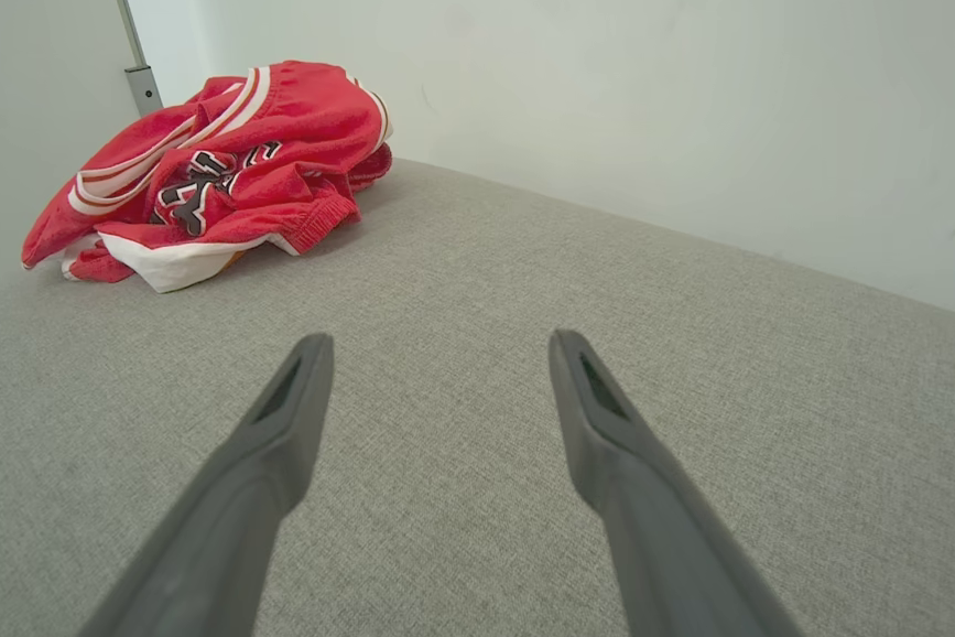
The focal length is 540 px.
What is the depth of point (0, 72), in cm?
78.6
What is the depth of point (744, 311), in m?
0.28
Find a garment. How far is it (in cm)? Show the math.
Pixel: (227, 171)
Opposite edges: (29, 231), (389, 127)
Span in the image = √((389 − 29)² + (231 − 127)²) = 375 px
Real span ≈ 25.9 cm
Depth = focal length × real span ÷ span in the image = 540 × 25.9 ÷ 375 = 37.3 cm
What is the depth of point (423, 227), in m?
0.39
